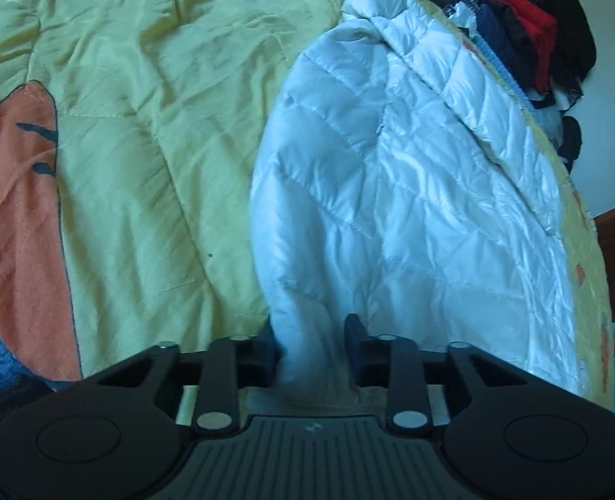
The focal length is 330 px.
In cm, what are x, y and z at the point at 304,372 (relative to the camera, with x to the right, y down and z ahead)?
(-0.1, 4.6, 12.0)

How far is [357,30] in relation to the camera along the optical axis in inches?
10.39

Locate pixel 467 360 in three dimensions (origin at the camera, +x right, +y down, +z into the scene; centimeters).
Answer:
(4.3, 3.0, 8.0)

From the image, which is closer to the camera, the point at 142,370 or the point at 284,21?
the point at 142,370

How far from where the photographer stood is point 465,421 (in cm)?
5.6

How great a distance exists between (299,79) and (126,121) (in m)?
0.113

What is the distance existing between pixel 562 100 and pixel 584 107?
14.88 inches

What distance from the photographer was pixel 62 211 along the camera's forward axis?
0.386ft

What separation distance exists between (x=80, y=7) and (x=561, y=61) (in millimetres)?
2055

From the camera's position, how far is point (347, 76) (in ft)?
0.763

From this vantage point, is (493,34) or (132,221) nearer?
(132,221)

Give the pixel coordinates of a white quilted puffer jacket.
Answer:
(406, 178)

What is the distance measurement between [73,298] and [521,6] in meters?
2.000

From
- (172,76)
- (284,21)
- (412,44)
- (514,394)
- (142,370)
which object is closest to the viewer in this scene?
(514,394)

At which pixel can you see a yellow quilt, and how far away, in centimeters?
(139, 102), 15.5 centimeters

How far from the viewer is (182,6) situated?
200 millimetres

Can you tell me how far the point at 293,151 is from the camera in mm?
166

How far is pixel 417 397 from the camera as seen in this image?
67mm

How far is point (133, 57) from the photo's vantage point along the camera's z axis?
0.159 m
